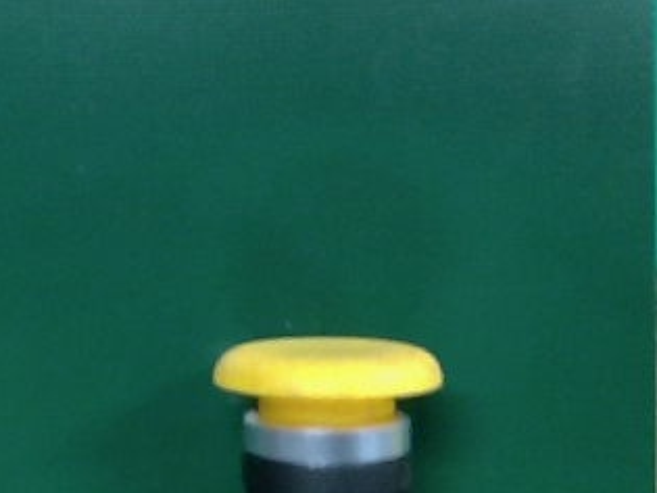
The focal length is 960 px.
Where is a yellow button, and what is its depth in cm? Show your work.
Pixel: (305, 379)
Edge pixels: (215, 382), (441, 382)
Apparent size = 441 − 215 = 226 px
True size ≈ 4.0 cm
Depth = focal length × true size / apparent size = 960 × 4.0 / 226 = 17.0 cm
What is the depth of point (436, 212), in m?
0.178
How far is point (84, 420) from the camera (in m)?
0.179
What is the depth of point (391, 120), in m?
0.176
